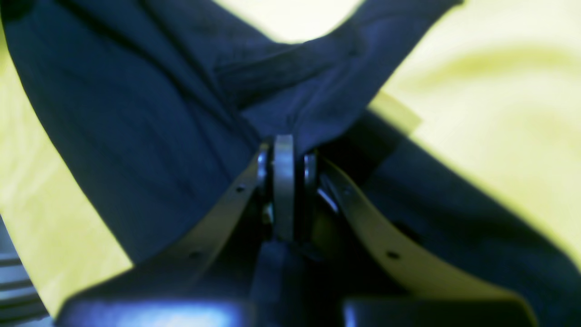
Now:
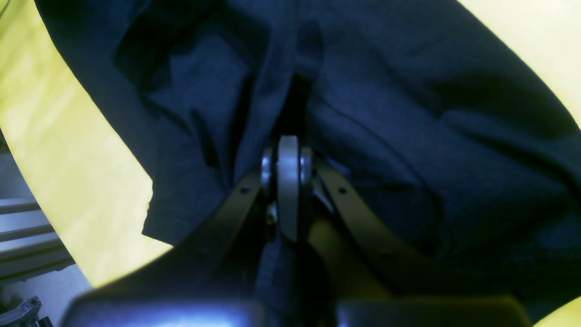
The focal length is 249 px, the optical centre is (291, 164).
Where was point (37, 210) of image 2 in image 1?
[15, 268]
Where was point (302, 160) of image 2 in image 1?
moved
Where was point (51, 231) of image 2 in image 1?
[26, 289]
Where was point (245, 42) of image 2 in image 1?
[201, 129]
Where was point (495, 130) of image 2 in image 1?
[386, 201]
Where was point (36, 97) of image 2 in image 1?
[25, 167]
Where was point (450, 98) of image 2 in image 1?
[353, 177]
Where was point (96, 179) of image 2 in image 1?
[72, 240]
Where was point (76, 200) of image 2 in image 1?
[52, 260]
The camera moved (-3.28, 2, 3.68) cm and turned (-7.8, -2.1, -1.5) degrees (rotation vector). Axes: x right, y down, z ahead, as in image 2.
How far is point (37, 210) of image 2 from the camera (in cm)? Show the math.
In image 1: (15, 268)
Lens distortion: too large to triangulate
Depth by eye ≈ 23.3 cm
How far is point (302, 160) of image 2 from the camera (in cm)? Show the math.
In image 1: it moved, so can't triangulate
Depth by eye ≈ 9.3 cm
